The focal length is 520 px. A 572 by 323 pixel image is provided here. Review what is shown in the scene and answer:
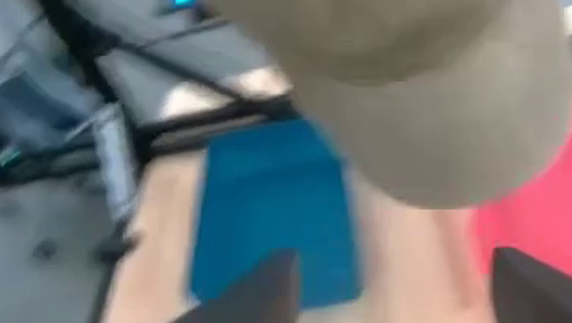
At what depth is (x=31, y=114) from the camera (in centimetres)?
176.5

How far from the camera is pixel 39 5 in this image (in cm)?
65.3

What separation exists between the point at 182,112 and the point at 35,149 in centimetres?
24.9

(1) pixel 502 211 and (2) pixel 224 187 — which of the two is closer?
(1) pixel 502 211

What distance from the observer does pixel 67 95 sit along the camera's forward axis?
1.840m

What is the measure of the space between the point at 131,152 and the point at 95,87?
0.391 ft

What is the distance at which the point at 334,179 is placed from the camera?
0.691 meters

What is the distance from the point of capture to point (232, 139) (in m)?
0.717

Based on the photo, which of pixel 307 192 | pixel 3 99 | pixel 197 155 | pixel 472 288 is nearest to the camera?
pixel 472 288

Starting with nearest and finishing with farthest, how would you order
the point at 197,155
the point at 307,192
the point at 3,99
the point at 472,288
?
the point at 472,288, the point at 307,192, the point at 197,155, the point at 3,99

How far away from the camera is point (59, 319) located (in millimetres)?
1772

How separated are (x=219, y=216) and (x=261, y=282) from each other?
583mm

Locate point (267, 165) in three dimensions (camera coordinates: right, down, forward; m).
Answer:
(-0.023, 0.006, 0.739)

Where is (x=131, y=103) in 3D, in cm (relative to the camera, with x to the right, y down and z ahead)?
(-21.7, -8.3, 77.7)

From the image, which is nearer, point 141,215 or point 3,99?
point 141,215

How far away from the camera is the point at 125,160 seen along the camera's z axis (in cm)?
76.8

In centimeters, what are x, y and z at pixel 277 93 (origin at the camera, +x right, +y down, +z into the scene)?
(-1.1, -10.8, 84.4)

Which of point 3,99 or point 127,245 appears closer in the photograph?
point 127,245

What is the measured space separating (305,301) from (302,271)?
0.208 ft

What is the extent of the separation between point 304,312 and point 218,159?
0.251 m

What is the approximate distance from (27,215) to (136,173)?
1.625 meters

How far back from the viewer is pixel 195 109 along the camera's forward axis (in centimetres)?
87.2

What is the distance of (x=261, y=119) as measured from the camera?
799mm
